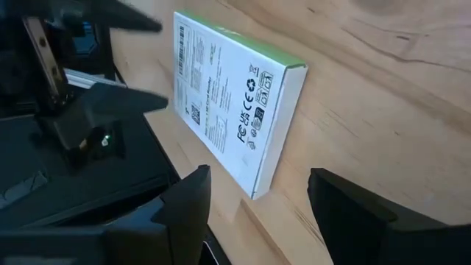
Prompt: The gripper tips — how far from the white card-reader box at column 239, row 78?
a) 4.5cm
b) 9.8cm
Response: a)

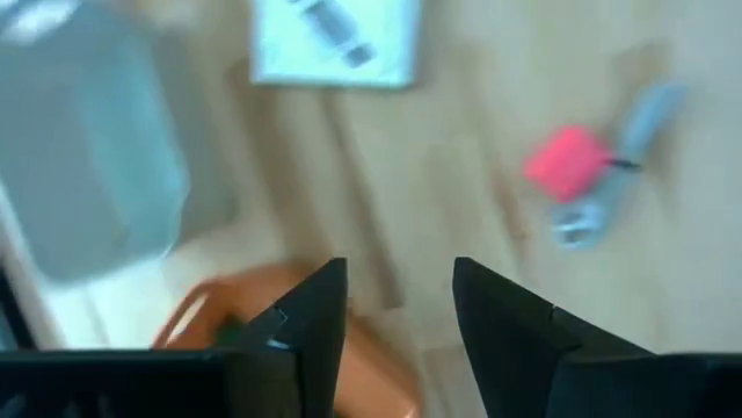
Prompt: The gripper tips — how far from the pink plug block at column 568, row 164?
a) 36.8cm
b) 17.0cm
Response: b)

